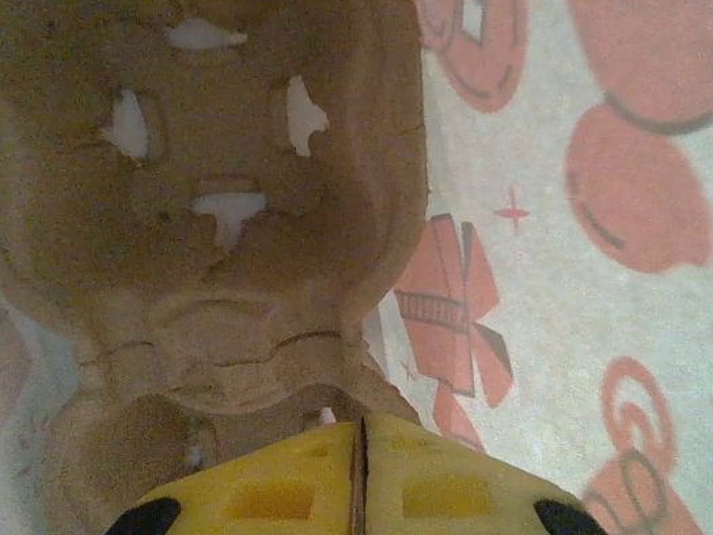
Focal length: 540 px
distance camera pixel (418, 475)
0.072 meters.
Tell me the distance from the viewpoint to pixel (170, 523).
Estimated at 0.061 meters.
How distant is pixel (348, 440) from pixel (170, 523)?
It comes to 0.029 meters.
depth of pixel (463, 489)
About 0.071 meters.
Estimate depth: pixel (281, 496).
Its depth is about 0.073 meters.
